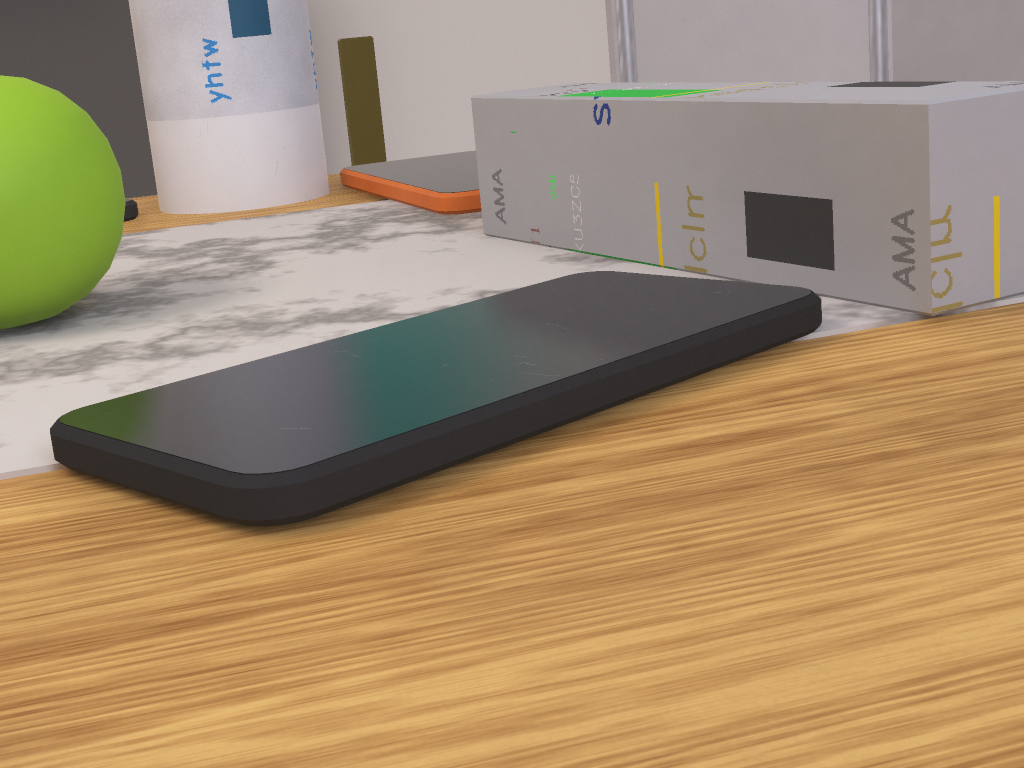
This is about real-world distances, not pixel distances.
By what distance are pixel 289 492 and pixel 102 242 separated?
0.632ft

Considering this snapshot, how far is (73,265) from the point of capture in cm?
38.0

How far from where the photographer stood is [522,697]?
6.32 inches

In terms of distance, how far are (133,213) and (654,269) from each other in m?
0.306

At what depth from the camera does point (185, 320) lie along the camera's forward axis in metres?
0.386

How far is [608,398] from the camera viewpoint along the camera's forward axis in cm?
26.3

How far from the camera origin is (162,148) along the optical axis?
0.628 meters

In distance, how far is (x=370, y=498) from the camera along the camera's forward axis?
0.232 meters

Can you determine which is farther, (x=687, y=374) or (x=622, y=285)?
(x=622, y=285)

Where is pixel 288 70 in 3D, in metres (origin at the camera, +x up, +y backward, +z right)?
(0.134, -0.623, -0.095)

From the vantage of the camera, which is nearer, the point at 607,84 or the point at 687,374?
the point at 687,374

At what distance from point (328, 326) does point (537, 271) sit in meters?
0.074

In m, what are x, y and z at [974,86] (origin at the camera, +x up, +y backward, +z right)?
(0.067, -0.327, 0.104)

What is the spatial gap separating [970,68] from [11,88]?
4.385m

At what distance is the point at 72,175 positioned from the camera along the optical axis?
0.373 m

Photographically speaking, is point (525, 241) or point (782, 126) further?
point (525, 241)

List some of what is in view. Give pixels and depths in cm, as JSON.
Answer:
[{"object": "box", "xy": [771, 182], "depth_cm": 35.1}]

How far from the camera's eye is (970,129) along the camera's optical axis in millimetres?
309
